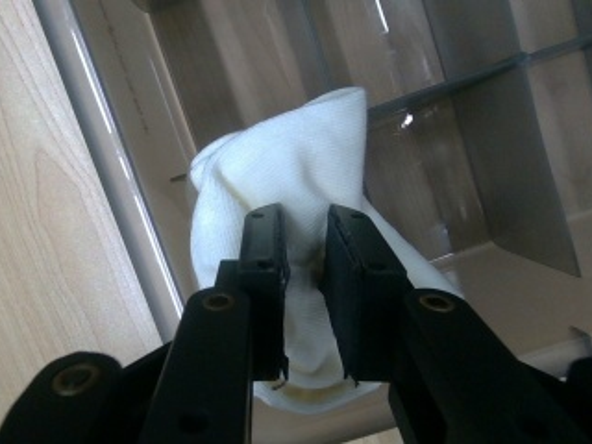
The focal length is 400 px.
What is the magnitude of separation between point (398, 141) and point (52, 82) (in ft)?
0.51

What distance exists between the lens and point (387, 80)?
177 millimetres

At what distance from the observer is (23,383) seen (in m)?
0.18

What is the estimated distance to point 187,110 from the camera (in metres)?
0.17

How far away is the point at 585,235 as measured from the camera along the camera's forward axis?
171mm

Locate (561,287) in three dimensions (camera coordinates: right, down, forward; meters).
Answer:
(0.086, 0.021, 0.137)

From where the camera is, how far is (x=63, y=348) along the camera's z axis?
0.18 metres

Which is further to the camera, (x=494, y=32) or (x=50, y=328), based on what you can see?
(x=50, y=328)

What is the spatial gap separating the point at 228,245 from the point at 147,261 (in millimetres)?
21

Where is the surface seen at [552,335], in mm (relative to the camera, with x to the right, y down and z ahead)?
(69, 31, 114)

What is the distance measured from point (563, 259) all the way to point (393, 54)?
0.10m

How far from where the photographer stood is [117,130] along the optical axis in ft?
0.31

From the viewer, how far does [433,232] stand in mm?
186

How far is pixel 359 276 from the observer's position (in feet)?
0.25

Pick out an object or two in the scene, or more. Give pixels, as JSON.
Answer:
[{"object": "white cloth", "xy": [308, 161]}]

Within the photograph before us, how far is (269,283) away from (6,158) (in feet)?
0.53

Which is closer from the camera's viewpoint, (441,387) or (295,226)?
(441,387)

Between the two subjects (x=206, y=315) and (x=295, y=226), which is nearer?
(x=206, y=315)
